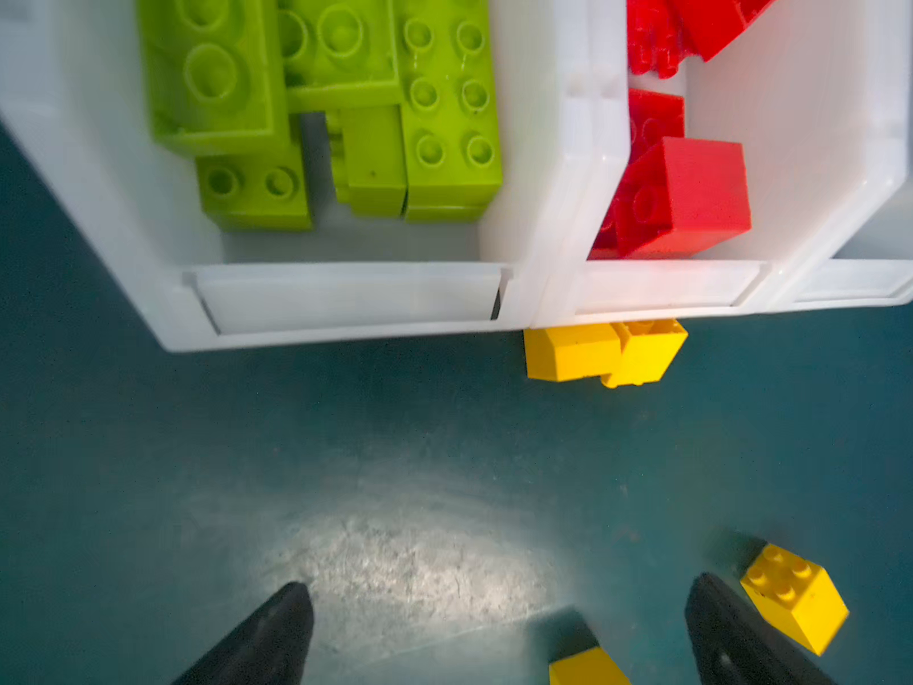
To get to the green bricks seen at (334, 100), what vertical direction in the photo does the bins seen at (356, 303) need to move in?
up

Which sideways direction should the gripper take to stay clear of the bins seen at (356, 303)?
right

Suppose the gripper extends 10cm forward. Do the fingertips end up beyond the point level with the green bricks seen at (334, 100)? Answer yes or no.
yes

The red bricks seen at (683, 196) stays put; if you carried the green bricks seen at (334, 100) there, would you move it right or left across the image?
right

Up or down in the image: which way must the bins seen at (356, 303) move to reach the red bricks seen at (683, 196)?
up

